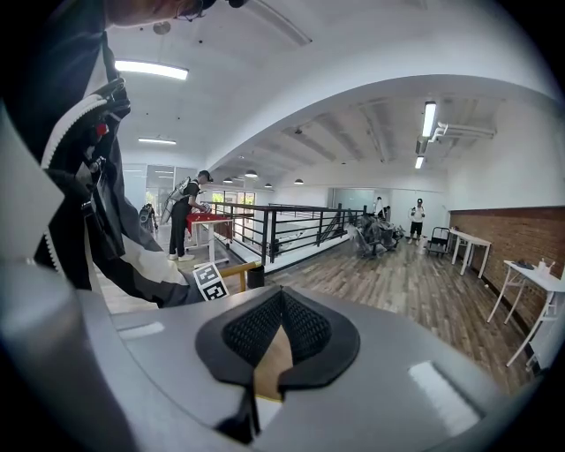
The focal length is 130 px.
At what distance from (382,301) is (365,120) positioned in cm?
383.3

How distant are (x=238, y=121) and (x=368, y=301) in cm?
387.3

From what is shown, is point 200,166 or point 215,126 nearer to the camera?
point 215,126

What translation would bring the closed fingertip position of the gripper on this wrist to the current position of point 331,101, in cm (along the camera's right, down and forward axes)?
(48.7, -123.9, 91.3)

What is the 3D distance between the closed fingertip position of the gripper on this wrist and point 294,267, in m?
2.212

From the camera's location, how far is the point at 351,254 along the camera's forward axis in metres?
2.840

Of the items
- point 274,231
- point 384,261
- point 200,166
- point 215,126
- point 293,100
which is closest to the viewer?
point 293,100

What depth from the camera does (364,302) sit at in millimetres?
1282

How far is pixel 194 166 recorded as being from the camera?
4.496 meters

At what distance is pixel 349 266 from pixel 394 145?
4.393m

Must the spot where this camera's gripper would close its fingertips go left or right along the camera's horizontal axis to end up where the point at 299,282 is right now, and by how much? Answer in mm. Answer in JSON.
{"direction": "right", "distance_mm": 235}

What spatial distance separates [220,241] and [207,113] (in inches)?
146.53

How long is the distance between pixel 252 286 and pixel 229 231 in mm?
907

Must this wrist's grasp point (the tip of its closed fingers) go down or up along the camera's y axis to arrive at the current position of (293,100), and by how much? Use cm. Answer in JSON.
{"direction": "up", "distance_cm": 152.6}

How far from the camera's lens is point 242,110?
232.2cm

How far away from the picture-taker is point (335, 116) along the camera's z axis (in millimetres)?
2850

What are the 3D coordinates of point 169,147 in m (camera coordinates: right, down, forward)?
(-4.273, -2.709, 3.706)

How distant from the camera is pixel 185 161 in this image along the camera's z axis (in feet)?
13.934

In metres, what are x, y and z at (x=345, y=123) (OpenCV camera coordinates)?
(1.758, -2.738, 3.067)

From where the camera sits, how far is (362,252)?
2665mm

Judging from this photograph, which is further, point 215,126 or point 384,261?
point 215,126

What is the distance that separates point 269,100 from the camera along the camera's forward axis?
5.411 ft

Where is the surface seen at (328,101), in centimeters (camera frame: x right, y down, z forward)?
(45.4, -118.7, 102.5)

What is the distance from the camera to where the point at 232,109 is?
269.9 centimetres

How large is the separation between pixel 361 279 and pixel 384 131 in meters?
4.025

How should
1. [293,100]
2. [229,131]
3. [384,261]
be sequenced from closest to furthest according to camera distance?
[293,100]
[384,261]
[229,131]

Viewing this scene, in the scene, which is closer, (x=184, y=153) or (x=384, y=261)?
(x=384, y=261)
